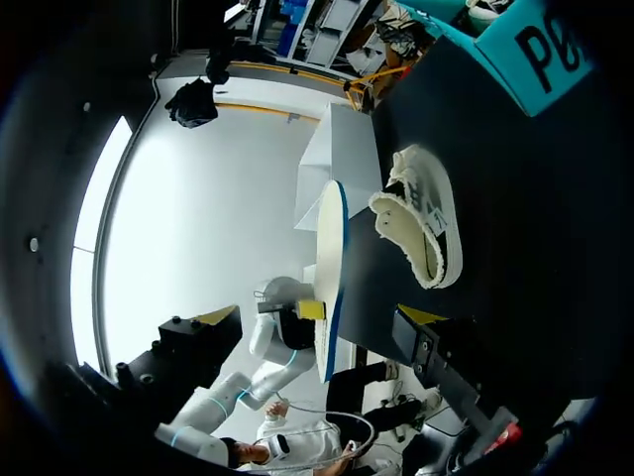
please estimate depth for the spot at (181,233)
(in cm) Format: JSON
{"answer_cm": 138.5}
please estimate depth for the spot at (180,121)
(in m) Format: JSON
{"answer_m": 1.101}
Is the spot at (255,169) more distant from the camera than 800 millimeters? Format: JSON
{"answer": true}
